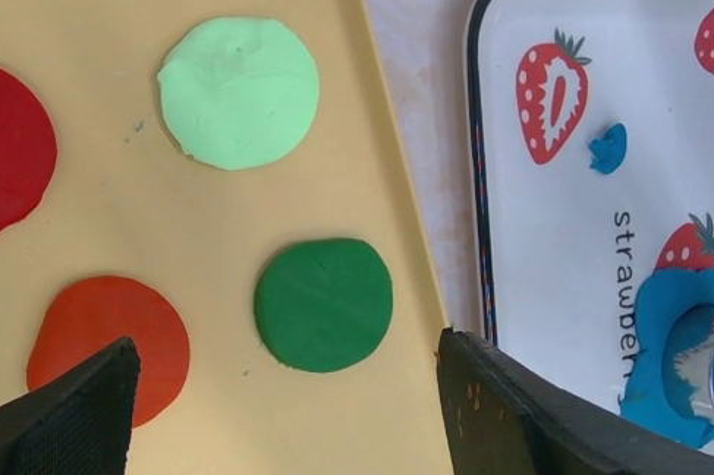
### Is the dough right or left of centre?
left

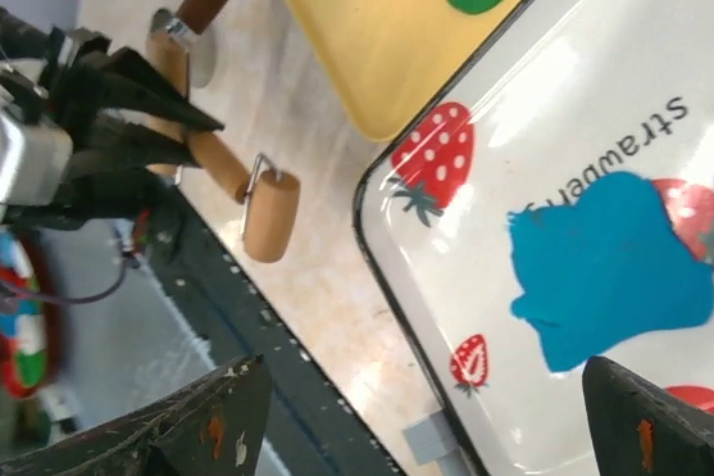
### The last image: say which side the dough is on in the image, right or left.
right

